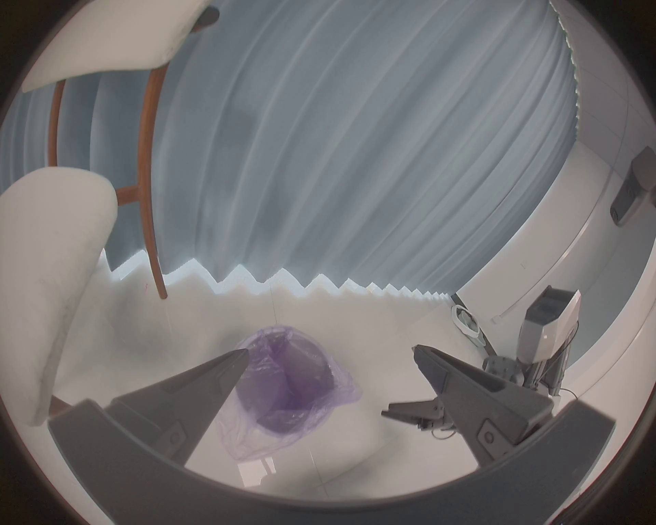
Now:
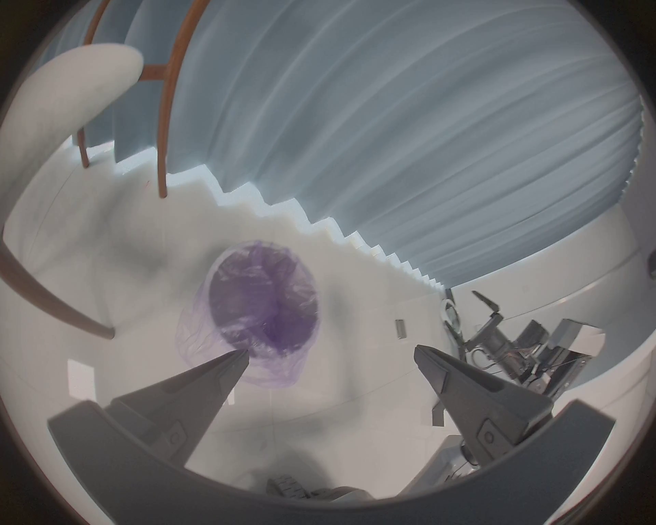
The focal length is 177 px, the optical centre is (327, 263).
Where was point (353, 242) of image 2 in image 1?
[348, 287]
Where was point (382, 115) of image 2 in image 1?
[337, 176]
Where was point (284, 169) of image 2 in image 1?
[266, 248]
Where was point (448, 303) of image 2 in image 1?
[458, 308]
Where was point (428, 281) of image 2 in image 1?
[432, 296]
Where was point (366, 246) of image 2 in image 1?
[360, 288]
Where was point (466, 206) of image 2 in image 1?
[440, 221]
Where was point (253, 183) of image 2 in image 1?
[242, 265]
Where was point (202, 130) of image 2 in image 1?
[184, 230]
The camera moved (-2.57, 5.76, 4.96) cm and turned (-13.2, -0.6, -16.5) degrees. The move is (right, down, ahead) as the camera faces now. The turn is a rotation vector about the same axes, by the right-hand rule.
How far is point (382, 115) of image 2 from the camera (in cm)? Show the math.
In image 1: (337, 176)
Lens distortion: too large to triangulate
Estimated depth ≈ 40.5 cm
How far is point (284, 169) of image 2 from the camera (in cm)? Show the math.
In image 1: (266, 248)
Lens distortion: too large to triangulate
Estimated depth ≈ 52.0 cm
